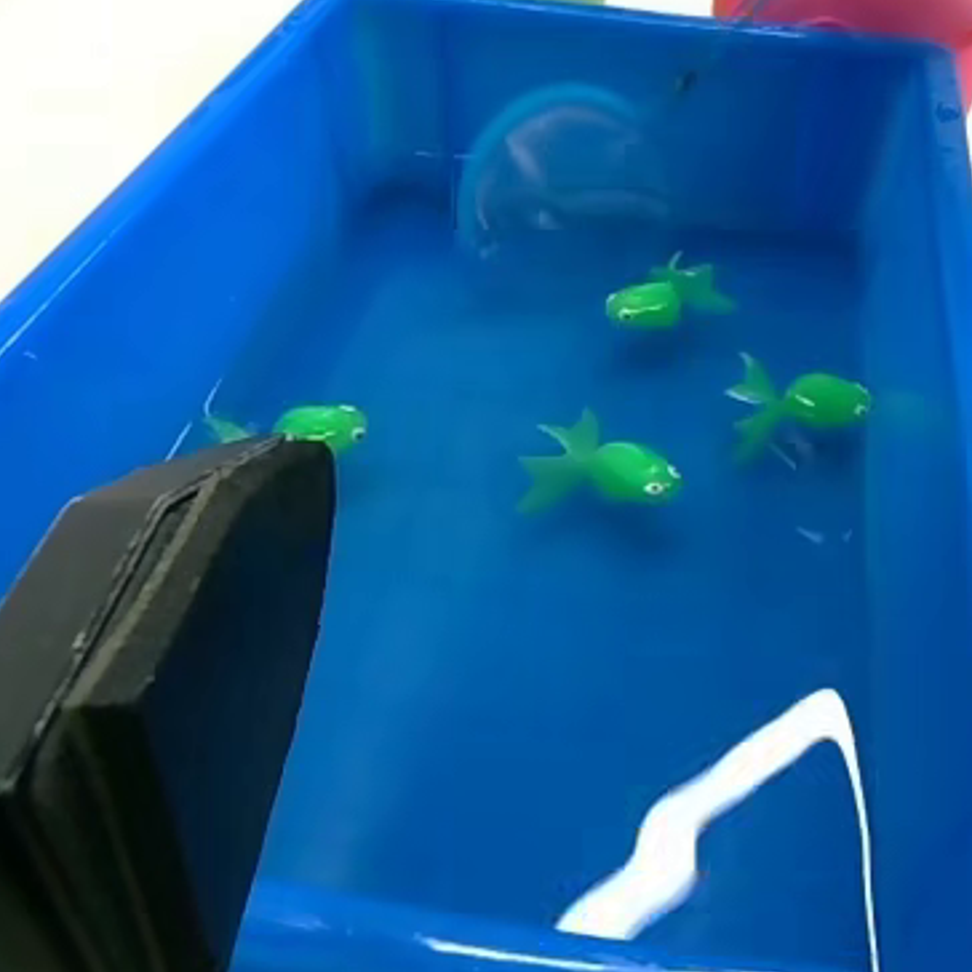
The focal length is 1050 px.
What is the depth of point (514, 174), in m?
0.33
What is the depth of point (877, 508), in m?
0.24
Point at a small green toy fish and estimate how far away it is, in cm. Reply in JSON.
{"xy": [628, 473], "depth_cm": 25.1}
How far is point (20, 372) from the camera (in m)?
0.19
